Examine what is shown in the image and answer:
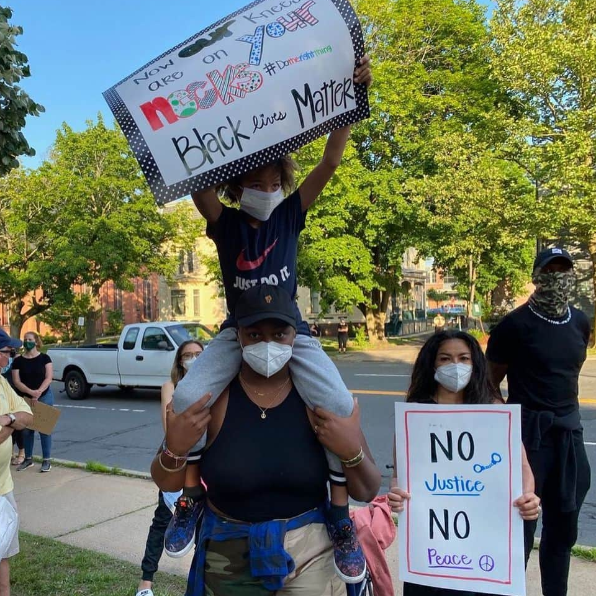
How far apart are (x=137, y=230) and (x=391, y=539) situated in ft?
95.6

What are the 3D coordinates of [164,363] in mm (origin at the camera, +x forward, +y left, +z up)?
(14183, 3250, -1592)

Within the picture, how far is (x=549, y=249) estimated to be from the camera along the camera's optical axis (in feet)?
12.1

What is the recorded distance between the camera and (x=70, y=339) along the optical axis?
4015 centimetres

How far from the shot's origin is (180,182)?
2.05 meters

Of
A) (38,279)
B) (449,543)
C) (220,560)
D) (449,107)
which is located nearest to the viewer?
(220,560)

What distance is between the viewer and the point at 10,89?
4.46 meters

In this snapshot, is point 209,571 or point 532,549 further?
point 532,549

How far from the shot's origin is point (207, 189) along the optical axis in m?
2.21

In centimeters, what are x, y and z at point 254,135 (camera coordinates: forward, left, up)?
(210, 16, 58)

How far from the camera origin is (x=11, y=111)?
4.56 metres

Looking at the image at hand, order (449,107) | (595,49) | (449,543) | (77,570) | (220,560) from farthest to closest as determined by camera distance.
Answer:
(449,107) > (595,49) > (77,570) > (449,543) > (220,560)

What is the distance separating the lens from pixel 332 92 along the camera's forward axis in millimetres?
2210

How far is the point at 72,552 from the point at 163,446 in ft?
11.9

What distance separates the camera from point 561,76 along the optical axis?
20.0 meters

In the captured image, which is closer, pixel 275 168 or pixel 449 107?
pixel 275 168

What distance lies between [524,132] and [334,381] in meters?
20.2

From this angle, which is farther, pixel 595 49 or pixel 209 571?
pixel 595 49

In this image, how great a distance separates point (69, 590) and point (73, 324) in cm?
3818

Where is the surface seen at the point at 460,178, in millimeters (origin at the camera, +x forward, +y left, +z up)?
(20635, -5726, 4198)

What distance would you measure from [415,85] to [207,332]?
1468 centimetres

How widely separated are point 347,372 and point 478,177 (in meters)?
8.29

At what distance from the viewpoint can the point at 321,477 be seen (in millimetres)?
2039
